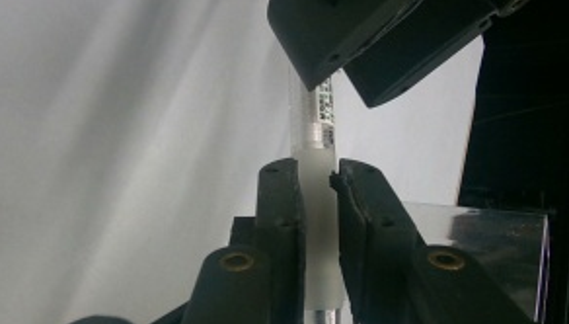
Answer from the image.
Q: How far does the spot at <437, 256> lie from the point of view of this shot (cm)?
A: About 7 cm.
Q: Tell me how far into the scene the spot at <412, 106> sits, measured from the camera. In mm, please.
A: It's 329 mm away.
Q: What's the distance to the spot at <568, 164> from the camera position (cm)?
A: It's 132 cm away.
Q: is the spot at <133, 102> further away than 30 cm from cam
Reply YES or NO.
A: NO.
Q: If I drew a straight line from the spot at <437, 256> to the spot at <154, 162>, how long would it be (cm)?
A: Somewhere around 9 cm.
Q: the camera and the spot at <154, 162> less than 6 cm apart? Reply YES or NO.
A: NO.
